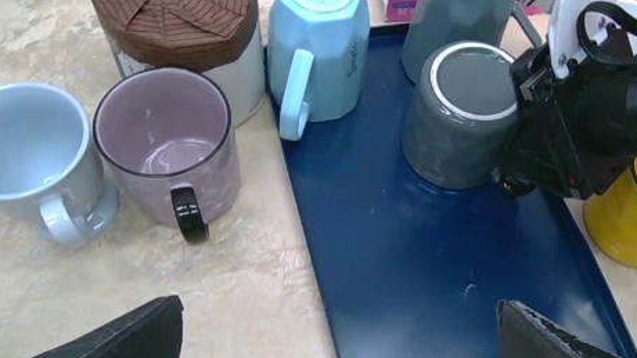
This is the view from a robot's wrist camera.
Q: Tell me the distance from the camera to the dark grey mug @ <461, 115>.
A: 378 millimeters
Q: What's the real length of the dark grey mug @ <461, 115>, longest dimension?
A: 116 millimeters
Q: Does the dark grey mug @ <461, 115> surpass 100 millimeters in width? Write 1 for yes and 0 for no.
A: 0
